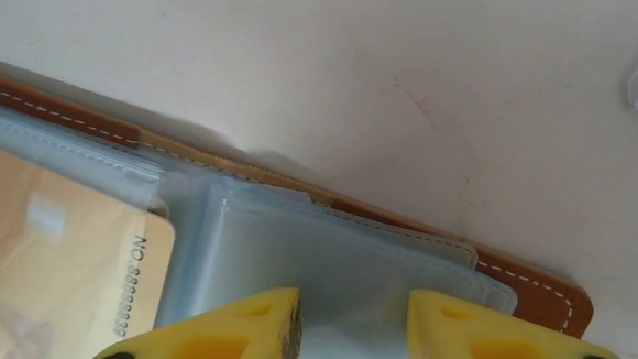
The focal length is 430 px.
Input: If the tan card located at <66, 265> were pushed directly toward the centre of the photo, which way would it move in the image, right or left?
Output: right
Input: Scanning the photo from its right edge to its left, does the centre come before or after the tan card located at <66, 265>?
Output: before
